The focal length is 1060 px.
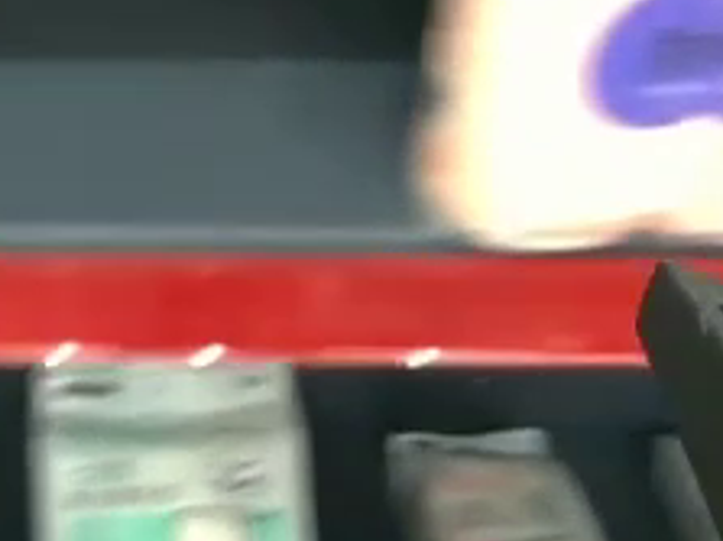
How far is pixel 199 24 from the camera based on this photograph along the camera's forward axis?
49.9 cm

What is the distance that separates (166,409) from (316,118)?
282mm

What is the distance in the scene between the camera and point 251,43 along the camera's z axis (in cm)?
49.1

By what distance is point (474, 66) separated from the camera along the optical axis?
373mm

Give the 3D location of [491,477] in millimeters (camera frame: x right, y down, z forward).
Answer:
(88, 147, 767)

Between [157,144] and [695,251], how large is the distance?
20.2cm

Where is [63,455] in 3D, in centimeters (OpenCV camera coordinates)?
(-18.3, 11.4, 63.0)

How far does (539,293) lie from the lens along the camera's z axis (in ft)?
1.299

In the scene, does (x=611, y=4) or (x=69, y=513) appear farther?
(x=69, y=513)

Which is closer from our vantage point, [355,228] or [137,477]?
[355,228]

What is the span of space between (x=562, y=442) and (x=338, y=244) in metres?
0.494

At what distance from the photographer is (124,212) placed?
384 mm

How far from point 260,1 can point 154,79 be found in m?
0.085

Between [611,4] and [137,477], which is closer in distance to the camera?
[611,4]

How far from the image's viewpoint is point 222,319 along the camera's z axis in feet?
1.245

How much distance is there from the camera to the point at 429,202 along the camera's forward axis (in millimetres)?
411

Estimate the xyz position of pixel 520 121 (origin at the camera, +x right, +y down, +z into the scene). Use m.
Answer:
(0.050, -0.048, 0.367)

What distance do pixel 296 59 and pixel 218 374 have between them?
0.266m

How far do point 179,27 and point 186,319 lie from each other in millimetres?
179

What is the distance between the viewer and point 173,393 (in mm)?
673

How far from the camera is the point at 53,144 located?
0.414 meters
